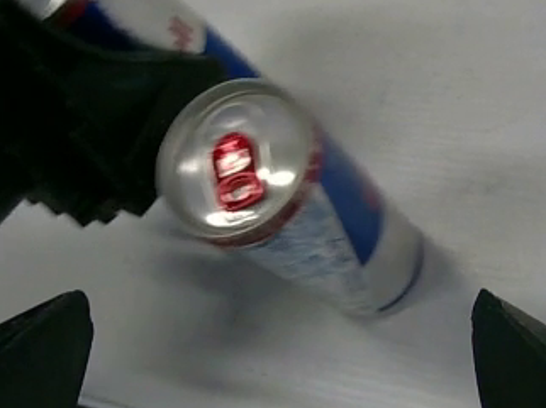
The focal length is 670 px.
### Distance of the blue-silver can seen at (251, 175) from the gripper fingertips?
Around 5.8 cm to the blue-silver can seen at (251, 175).

